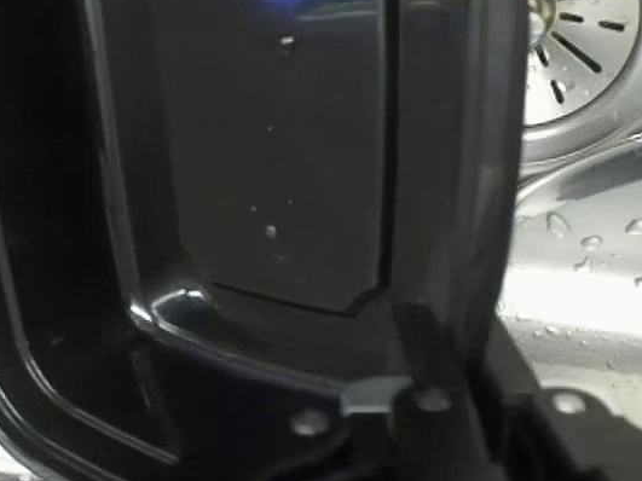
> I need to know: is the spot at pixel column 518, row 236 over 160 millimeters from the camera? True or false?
true
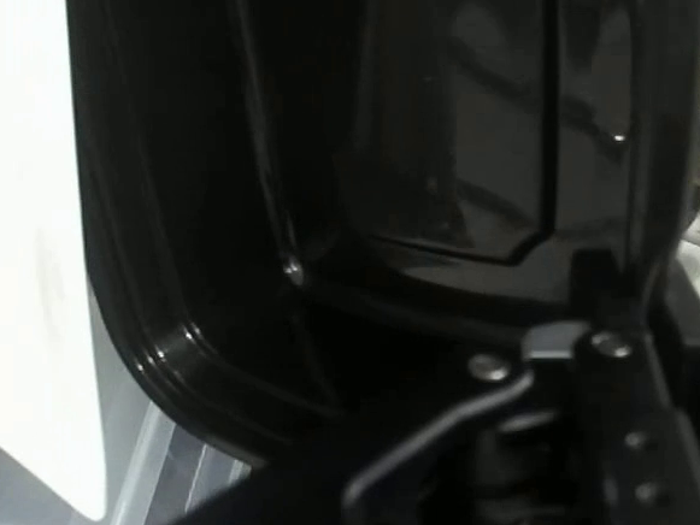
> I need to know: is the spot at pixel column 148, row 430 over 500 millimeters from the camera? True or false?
false
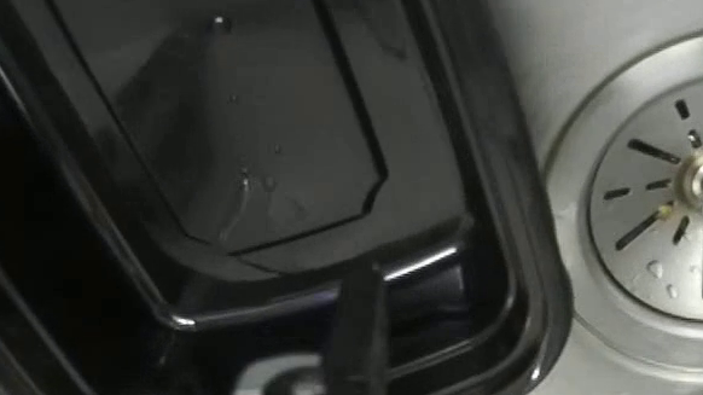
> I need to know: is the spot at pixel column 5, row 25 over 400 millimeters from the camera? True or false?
false
